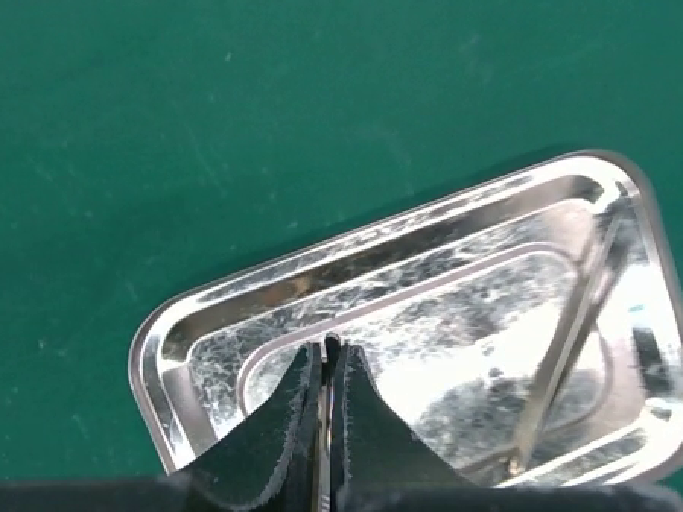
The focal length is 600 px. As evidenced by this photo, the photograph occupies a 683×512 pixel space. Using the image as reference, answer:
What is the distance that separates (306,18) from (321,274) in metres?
0.111

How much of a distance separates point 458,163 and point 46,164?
6.97 inches

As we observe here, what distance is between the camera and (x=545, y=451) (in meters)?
0.285

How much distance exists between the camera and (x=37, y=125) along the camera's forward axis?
0.817 ft

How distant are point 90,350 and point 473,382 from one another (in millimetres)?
173

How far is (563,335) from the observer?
0.281 meters

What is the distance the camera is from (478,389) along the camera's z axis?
0.915 feet

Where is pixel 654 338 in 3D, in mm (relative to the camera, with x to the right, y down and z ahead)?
(156, 41, 286)

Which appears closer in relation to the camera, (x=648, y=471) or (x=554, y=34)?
(x=554, y=34)

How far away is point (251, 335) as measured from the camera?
10.45 inches

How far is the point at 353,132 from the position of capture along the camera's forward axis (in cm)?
26.3

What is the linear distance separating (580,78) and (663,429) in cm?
17.9

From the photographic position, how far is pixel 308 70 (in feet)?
0.846

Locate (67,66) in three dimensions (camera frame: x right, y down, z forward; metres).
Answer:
(-0.113, -0.078, 0.248)

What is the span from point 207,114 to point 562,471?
0.779ft

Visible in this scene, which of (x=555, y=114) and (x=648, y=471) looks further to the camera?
(x=648, y=471)

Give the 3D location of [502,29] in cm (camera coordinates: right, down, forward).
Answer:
(7.3, -10.3, 26.4)

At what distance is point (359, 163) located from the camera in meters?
0.264

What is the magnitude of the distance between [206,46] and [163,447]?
0.575 ft

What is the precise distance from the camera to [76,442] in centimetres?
26.2

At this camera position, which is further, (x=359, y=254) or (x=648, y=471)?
(x=648, y=471)
